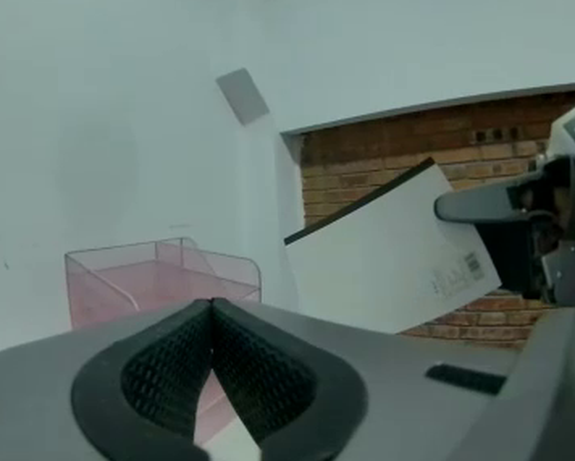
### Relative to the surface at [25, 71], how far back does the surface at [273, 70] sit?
about 25.9 in

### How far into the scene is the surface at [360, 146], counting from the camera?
about 38.2 in

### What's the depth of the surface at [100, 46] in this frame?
about 15.0 in

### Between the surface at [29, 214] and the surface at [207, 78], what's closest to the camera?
the surface at [29, 214]

